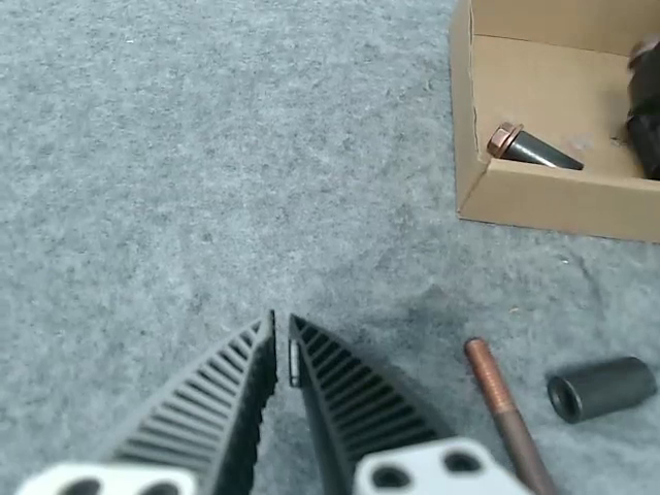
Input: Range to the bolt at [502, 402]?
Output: It's 0.17 meters away.
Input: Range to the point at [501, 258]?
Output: It's 0.22 meters away.
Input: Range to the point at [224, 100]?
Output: It's 0.26 meters away.
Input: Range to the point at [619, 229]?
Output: It's 0.22 meters away.
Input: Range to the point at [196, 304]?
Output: It's 0.20 meters away.
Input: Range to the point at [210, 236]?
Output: It's 0.21 meters away.
